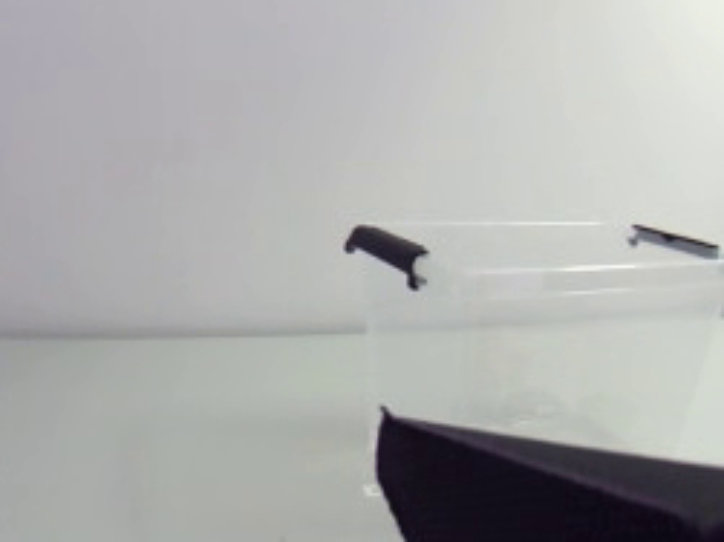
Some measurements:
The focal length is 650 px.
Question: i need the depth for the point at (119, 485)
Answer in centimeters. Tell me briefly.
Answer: Along the camera's viewing axis, the point at (119, 485) is 43cm out.

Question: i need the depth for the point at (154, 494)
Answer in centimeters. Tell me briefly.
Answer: Along the camera's viewing axis, the point at (154, 494) is 43cm out.

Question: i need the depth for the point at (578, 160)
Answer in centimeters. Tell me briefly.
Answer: Along the camera's viewing axis, the point at (578, 160) is 89cm out.

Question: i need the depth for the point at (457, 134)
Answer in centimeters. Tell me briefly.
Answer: Along the camera's viewing axis, the point at (457, 134) is 83cm out.

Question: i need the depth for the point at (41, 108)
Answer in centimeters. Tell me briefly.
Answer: Along the camera's viewing axis, the point at (41, 108) is 68cm out.

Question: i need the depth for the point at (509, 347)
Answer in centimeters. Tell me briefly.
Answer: Along the camera's viewing axis, the point at (509, 347) is 38cm out.

